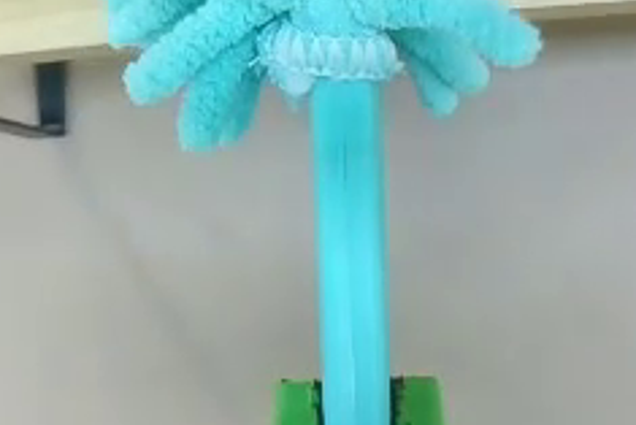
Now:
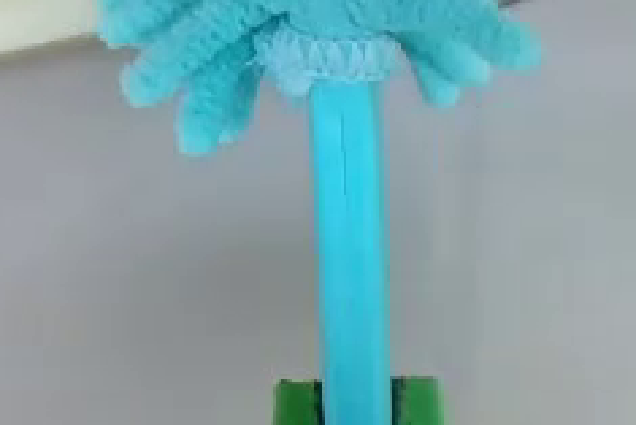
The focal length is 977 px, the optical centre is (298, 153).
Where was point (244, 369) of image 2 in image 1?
out of view
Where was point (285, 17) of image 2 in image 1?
moved
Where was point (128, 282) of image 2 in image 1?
out of view
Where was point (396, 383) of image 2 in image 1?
on the gripper
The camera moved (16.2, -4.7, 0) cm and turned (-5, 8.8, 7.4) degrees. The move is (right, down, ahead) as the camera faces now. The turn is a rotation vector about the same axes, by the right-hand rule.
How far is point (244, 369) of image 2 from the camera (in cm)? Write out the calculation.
In image 1: out of view, so can't triangulate
Estimated depth ≈ 38.1 cm
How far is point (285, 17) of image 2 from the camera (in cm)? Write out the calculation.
In image 1: it moved, so can't triangulate
Estimated depth ≈ 12.1 cm
